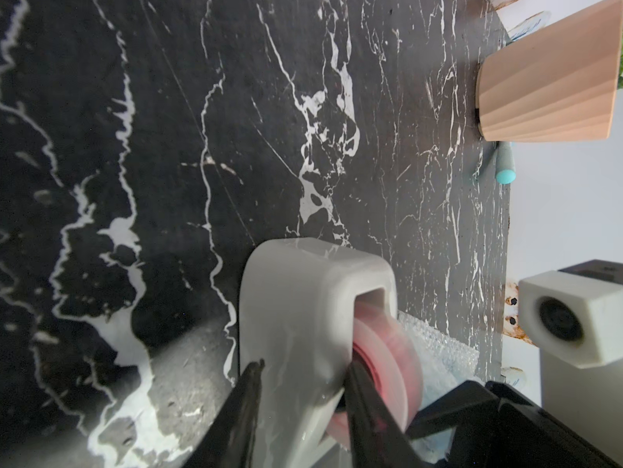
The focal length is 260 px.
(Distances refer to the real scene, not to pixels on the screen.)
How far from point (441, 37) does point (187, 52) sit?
0.27m

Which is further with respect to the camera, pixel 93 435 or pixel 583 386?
pixel 583 386

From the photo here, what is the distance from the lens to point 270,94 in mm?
122

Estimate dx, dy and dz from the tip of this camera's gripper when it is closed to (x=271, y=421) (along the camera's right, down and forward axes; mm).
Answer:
(-13, 18, 3)

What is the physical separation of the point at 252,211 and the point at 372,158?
10.6 centimetres

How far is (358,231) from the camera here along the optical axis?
0.593 feet

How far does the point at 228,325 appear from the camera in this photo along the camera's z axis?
0.378ft

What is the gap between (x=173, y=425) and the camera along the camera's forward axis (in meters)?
0.10

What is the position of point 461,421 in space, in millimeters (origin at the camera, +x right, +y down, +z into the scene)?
(81, 95, 146)

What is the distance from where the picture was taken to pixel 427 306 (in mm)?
279

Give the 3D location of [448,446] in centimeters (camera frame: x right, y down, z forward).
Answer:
(7.3, 10.6, 14.4)

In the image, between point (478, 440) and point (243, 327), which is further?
point (478, 440)

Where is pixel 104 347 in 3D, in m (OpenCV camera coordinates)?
(-0.067, 0.034, 0.084)

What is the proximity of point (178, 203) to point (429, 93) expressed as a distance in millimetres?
249

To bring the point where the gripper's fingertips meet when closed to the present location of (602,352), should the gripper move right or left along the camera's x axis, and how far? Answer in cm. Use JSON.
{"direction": "right", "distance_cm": 11.0}

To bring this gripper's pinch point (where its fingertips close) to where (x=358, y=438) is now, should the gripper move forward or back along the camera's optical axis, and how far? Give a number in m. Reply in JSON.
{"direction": "back", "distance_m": 0.019}

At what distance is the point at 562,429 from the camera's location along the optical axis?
0.13 meters

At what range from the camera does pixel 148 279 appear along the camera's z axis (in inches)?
3.59

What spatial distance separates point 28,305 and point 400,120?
23.1cm

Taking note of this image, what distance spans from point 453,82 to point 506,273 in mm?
558

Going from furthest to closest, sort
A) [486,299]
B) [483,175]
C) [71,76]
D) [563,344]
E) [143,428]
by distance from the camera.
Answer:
[486,299]
[483,175]
[563,344]
[143,428]
[71,76]

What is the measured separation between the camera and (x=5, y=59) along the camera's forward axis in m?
0.06

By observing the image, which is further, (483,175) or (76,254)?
(483,175)

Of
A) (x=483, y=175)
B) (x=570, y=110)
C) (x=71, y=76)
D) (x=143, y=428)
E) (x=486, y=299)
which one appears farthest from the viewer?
(x=486, y=299)

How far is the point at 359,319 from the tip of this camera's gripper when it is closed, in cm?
2.8

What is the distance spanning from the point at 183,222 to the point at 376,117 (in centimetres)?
14.9

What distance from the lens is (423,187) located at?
9.96 inches
